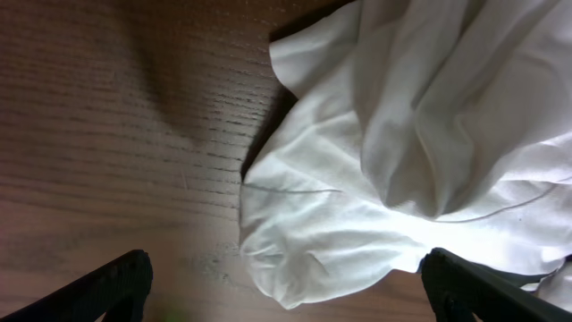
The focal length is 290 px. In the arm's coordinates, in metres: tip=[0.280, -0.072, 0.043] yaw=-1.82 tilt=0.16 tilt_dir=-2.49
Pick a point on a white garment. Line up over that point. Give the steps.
White garment: pixel (466, 107)
Going straight down, the gripper lands at: (273, 181)
Error right in the image ~ 0.065 m
Error up in the image ~ 0.042 m
Image right, in the arm's axes = (cos(yaw), sin(yaw)) = (cos(-1.82), sin(-1.82)) = (-0.247, -0.969)
Image up, in the arm's axes = (-sin(yaw), cos(yaw)) = (0.969, -0.247)
Move = error right * image right + error up * image up = 0.065 * (-0.247, -0.969) + 0.042 * (0.969, -0.247) = (0.025, -0.073) m
Target = tip + move = (0.280, -0.072) + (0.025, -0.073) = (0.305, -0.145) m
Distance to move = sqrt(0.025**2 + (-0.073)**2) = 0.077 m
Lined up to begin with (within 0.02 m)? 0.077 >= 0.02, so no
